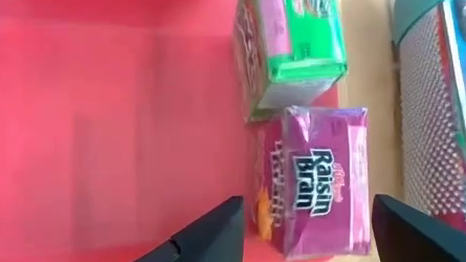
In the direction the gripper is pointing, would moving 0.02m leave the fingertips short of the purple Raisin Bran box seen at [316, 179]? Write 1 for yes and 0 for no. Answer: 1
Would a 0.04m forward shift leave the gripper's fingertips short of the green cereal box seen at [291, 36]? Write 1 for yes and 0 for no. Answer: 1
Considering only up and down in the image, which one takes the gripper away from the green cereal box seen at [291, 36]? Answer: down
